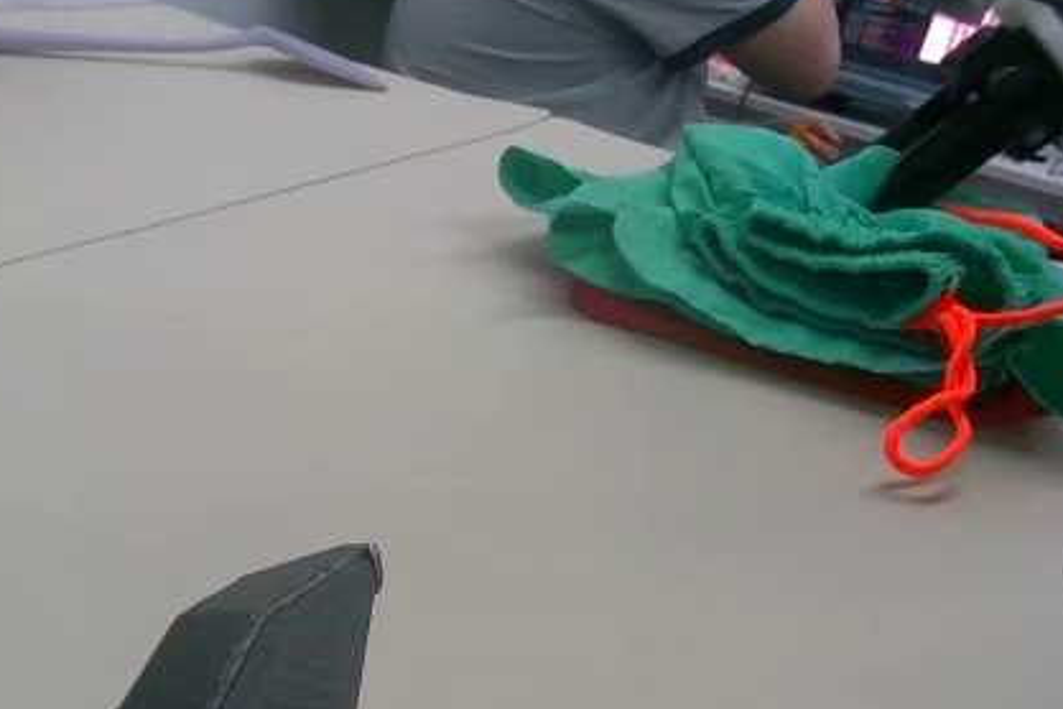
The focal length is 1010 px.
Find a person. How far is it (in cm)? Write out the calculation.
Location: (592, 6)
Edges: (391, 14), (834, 14)
Apparent size = 834 - 391 = 443 px
Physical size: about 45.7 cm
Distance = focal length * physical size / apparent size = 1010 * 45.7 / 443 = 104.2 cm
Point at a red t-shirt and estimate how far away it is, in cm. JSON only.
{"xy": [692, 335], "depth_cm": 40.2}
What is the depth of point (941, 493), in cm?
33.4
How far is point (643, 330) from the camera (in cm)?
40.8
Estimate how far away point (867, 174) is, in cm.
49.7
